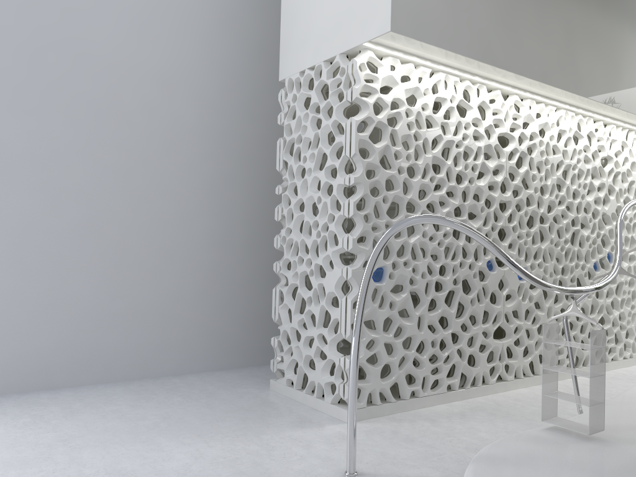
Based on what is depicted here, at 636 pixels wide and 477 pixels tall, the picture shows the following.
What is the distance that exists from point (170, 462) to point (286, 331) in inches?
77.6

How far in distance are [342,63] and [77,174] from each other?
282cm

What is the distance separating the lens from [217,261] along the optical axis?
6297 mm

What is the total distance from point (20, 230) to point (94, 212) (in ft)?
2.22

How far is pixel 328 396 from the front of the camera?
4749 mm

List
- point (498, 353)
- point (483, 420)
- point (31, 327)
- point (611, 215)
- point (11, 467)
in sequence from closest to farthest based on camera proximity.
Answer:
1. point (11, 467)
2. point (483, 420)
3. point (31, 327)
4. point (498, 353)
5. point (611, 215)

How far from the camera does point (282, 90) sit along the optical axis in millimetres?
5530

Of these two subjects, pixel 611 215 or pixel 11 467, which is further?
pixel 611 215

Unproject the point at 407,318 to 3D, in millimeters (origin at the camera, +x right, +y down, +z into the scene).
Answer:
(800, 722, 4946)

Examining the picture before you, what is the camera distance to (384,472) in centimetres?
352

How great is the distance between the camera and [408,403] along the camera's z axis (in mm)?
4901

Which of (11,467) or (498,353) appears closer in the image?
(11,467)

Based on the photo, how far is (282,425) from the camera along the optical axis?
4409 mm

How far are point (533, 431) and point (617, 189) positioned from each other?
4.34 metres

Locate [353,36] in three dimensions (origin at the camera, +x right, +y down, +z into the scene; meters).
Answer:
(0.29, -1.69, 4.62)

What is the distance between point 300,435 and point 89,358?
8.34 feet

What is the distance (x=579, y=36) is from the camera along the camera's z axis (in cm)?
579

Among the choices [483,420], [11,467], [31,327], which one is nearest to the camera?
[11,467]

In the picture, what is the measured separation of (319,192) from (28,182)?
2.75 metres

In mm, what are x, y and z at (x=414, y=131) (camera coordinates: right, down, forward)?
(867, -957, 4947)

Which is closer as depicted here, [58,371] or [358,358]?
[358,358]

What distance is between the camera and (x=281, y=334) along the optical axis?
17.7 ft

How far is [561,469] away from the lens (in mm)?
3262
